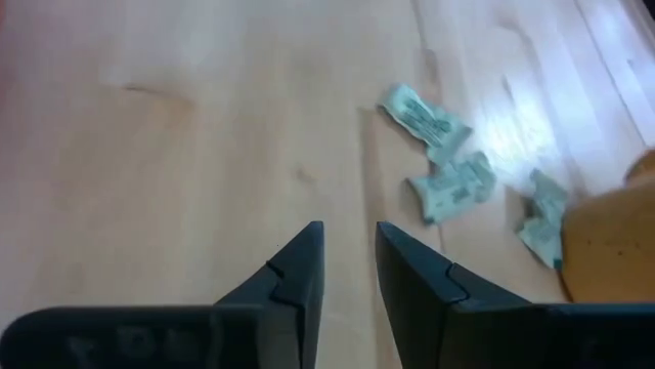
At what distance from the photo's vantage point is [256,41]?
0.193m

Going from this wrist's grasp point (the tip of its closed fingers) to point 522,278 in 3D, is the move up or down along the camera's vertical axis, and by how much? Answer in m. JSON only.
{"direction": "down", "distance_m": 0.035}

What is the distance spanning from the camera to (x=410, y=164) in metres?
0.194

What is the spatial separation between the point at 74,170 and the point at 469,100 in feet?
0.760

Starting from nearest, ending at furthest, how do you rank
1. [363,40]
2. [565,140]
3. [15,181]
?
[15,181]
[363,40]
[565,140]

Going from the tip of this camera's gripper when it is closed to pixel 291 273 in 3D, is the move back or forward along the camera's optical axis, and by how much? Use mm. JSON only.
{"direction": "back", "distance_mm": 38}

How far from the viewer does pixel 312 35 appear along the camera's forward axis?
20.9 centimetres

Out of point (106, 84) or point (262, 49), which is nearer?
point (106, 84)

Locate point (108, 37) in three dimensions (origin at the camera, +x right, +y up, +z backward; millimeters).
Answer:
(-107, 72, -164)

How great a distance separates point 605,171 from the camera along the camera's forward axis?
25.3cm

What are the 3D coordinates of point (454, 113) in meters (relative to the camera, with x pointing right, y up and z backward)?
(0.087, 0.047, -0.223)

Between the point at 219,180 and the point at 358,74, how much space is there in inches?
4.35

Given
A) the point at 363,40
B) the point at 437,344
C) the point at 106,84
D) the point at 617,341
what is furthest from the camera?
the point at 363,40

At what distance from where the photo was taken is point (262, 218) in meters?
0.154

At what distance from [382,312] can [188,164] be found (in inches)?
4.41

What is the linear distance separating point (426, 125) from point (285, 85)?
87 millimetres

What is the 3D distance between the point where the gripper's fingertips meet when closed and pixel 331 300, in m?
0.053

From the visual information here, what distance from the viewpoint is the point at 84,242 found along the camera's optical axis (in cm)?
12.7

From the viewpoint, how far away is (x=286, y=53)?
0.196 m

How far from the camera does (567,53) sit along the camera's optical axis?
30.2 centimetres

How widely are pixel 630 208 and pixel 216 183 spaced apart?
21.1cm

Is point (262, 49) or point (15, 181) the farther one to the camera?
point (262, 49)

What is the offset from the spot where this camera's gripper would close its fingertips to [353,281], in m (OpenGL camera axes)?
(0.002, -0.027, -0.047)

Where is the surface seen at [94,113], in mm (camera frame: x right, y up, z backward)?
(-103, 31, -148)

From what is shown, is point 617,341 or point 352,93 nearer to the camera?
point 617,341

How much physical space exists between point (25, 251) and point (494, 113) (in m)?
0.269

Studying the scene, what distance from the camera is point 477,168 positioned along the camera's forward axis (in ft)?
0.652
